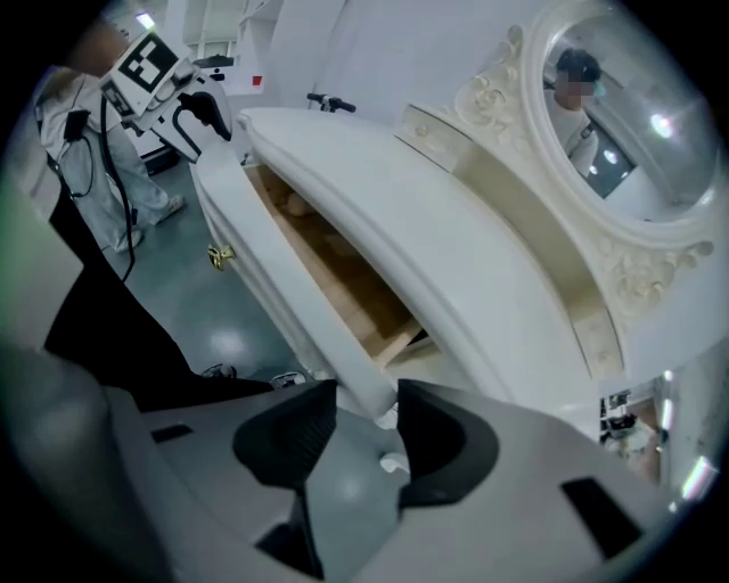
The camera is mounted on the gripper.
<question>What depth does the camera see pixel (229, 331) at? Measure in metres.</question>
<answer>About 0.658 m</answer>
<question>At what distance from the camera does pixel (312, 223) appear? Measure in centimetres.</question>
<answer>About 27.3 cm</answer>
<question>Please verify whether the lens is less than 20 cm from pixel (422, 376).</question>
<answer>Yes</answer>
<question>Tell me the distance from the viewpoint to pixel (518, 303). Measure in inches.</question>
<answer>About 5.2 in</answer>
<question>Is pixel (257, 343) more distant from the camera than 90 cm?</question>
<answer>No</answer>
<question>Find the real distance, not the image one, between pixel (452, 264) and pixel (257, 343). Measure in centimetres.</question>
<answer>About 83.2 cm</answer>
